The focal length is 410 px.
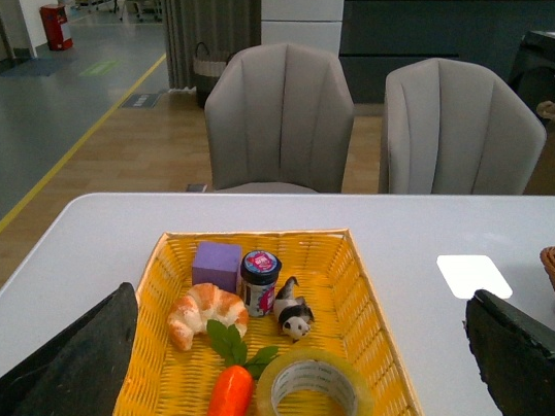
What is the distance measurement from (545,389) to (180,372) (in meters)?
0.428

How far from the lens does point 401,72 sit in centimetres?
103.1

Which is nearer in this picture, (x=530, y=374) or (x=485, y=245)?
(x=530, y=374)

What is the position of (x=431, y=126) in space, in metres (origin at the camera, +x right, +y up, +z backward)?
(0.390, 0.208, -1.059)

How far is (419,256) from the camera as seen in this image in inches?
26.41

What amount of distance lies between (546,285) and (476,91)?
1.997 feet

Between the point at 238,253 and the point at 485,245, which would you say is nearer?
the point at 238,253

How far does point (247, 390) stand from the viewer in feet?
1.325

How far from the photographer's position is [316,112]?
3.780ft

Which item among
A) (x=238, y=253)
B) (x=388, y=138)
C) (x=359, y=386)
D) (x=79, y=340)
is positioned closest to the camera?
(x=79, y=340)

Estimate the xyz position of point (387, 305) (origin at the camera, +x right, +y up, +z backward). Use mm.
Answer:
(150, -134, -567)

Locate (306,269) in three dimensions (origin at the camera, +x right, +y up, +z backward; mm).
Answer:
(43, -90, -608)

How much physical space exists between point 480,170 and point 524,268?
0.506 metres

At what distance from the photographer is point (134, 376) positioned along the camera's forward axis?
1.301ft

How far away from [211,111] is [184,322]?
0.774m

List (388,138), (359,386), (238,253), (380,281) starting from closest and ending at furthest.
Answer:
(359,386)
(238,253)
(380,281)
(388,138)

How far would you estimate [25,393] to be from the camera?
62mm

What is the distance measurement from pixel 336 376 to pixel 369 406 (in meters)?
0.044

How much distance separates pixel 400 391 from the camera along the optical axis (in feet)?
1.284

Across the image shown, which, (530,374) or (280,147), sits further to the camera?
(280,147)

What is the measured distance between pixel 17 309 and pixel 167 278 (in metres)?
0.218

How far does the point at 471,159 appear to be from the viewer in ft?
3.558

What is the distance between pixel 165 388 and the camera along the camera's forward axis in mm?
427
